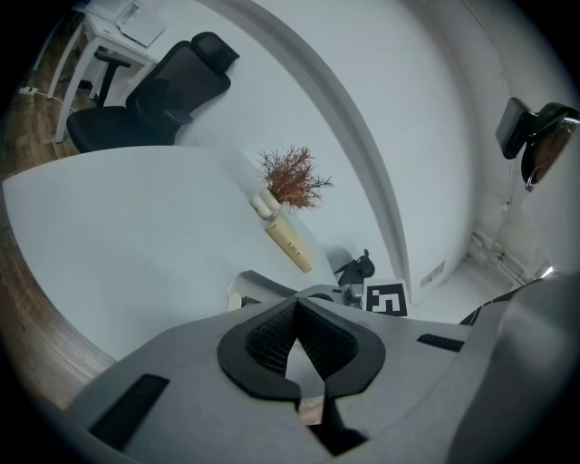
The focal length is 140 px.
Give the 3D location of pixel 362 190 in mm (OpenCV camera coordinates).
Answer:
(552, -331, 1025)

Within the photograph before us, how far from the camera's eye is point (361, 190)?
1.02 meters

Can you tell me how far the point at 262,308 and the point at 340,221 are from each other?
1146 mm

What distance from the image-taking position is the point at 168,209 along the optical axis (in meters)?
0.17

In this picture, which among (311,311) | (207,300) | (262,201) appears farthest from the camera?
(262,201)

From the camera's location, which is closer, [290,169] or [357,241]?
[290,169]

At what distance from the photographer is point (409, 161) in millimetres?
782

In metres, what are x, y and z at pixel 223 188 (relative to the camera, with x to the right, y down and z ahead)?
(-0.198, -0.120, 0.352)

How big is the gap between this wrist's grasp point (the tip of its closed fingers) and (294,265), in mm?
355

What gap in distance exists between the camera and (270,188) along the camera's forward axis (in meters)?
0.44

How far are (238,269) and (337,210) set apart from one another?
1.00 meters

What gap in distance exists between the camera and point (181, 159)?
0.813 ft

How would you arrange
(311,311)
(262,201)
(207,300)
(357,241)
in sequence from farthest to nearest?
(357,241) > (262,201) > (207,300) > (311,311)

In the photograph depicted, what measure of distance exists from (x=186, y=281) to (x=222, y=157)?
0.52 m

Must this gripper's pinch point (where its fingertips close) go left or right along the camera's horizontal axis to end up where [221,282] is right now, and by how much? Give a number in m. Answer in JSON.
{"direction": "left", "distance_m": 0.118}

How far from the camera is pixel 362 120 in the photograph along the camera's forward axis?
65.6cm

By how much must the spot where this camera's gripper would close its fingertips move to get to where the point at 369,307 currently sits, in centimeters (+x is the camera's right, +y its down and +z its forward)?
(8.7, 4.3, 3.8)

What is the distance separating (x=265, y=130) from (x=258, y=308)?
0.98 meters

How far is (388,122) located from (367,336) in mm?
1124

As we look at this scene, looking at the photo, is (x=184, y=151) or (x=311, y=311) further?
(x=184, y=151)

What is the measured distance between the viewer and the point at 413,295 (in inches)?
74.78

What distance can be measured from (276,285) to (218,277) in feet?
0.30

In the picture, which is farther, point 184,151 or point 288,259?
point 288,259

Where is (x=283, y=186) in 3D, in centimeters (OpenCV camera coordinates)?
(-3.4, -14.1, 41.5)

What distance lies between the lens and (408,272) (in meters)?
1.50

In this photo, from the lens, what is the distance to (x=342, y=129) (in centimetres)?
78.6

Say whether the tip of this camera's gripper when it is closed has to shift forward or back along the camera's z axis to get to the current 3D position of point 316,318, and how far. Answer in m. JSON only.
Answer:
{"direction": "back", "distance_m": 0.030}
